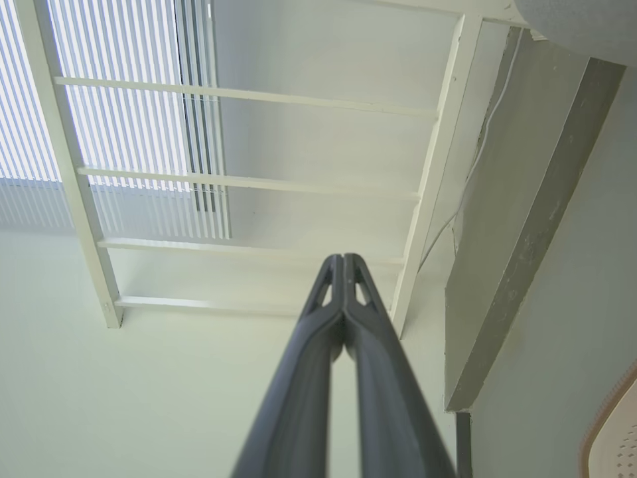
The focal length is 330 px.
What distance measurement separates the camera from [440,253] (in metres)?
1.028

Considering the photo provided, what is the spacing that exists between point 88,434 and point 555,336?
3.814 feet

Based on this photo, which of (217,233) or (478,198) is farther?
(217,233)

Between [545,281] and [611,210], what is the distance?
20.0 cm

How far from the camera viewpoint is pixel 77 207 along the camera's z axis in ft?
2.537

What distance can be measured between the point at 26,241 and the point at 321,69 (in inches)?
41.28

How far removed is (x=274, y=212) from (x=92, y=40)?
23.77 inches

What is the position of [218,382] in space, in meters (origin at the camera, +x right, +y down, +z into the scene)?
(-0.281, 0.404, 0.928)

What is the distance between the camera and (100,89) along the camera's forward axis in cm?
76.5

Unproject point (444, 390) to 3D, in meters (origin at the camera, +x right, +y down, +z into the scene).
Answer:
(0.373, 0.450, 0.946)

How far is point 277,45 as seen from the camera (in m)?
0.817

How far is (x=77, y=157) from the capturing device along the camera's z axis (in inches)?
29.02

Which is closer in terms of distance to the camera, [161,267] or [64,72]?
[64,72]

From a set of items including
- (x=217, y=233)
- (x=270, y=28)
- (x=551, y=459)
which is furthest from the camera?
(x=217, y=233)

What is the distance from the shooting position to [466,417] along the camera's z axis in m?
0.929

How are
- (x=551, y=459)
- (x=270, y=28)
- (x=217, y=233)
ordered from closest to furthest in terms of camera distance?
(x=551, y=459), (x=270, y=28), (x=217, y=233)

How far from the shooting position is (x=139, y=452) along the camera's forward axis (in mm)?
863

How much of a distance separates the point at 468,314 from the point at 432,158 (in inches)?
16.67

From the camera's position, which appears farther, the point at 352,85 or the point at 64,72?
the point at 352,85

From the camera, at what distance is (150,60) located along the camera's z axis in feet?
2.452

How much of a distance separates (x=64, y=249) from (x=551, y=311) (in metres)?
1.327

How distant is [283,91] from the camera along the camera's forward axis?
86.9 centimetres

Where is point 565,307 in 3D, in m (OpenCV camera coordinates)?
(0.472, 0.130, 0.593)
